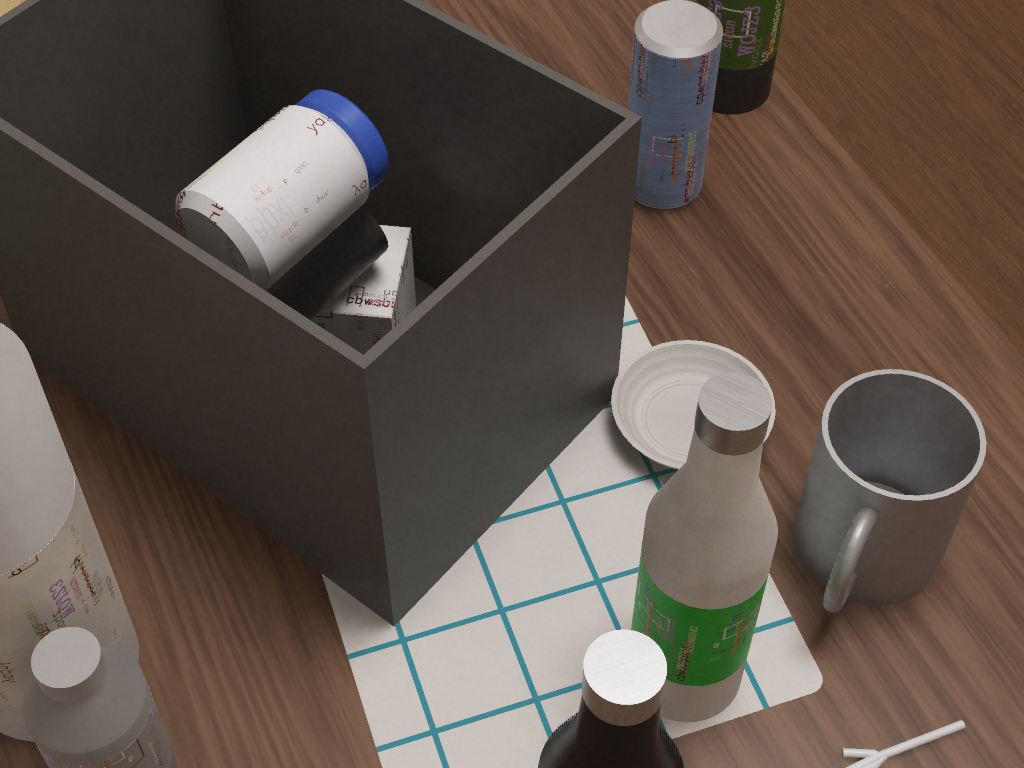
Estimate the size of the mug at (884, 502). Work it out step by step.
Physical span ≈ 12.9 cm
Opposite edges: (858, 603), (920, 373)
Span in pixels = √((920 − 858)² + (603 − 373)²) = 238 px
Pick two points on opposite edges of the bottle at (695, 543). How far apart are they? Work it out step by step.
Physical span ≈ 5.8 cm
Opposite edges: (644, 531), (771, 562)
Span in pixels = √((771 − 644)² + (562 − 531)²) = 131 px
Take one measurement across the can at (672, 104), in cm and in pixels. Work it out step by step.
Physical span ≈ 5.2 cm
Opposite edges: (628, 100), (712, 108)
Span in pixels = √((712 − 628)² + (108 − 100)²) = 84 px
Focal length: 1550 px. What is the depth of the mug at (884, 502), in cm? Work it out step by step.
Distance = focal length × physical span / span in pixels = 1550 × 12.9 / 238 = 84.0 cm
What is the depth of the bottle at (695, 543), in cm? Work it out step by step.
Distance = focal length × physical span / span in pixels = 1550 × 5.8 / 131 = 68.6 cm
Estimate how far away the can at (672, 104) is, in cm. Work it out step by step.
Distance = focal length × physical span / span in pixels = 1550 × 5.2 / 84 = 96.0 cm
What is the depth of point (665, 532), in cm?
68.7
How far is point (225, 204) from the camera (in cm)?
73.0
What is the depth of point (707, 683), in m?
0.76
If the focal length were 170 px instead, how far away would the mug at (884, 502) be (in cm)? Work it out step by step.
Distance = focal length × physical span / span in pixels = 170 × 12.9 / 238 = 9.2 cm
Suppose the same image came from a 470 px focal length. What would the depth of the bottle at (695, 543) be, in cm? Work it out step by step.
Distance = focal length × physical span / span in pixels = 470 × 5.8 / 131 = 20.8 cm
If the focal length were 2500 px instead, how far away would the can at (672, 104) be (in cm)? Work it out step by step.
Distance = focal length × physical span / span in pixels = 2500 × 5.2 / 84 = 154.8 cm
